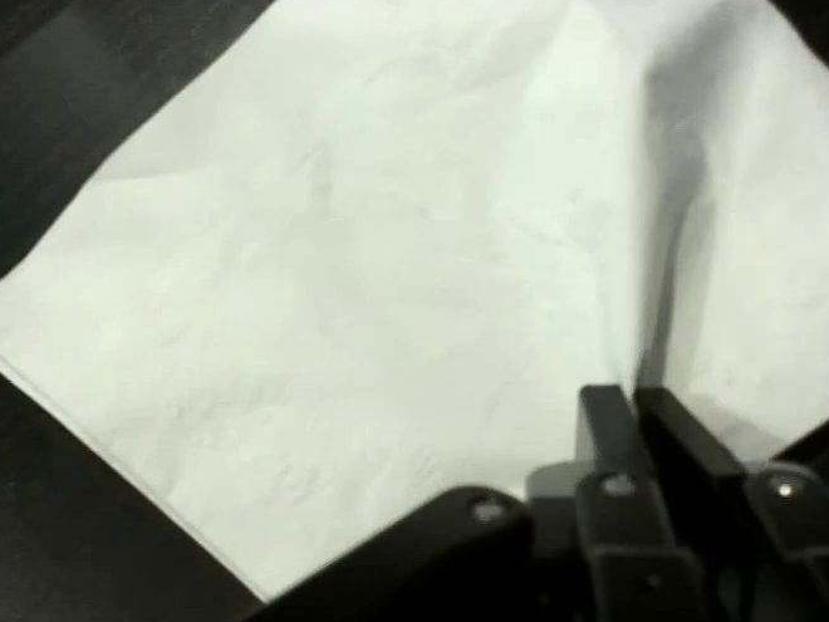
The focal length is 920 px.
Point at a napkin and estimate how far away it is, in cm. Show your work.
Position in the image: (519, 181)
Edges: (211, 552), (783, 18)
Apparent size = √((783 - 211)² + (552 - 18)²) = 783 px
True size ≈ 16.4 cm
Distance = focal length · true size / apparent size = 920 · 16.4 / 783 = 19.3 cm
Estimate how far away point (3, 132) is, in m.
0.216
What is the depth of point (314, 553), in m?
0.177
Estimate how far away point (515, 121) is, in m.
0.198
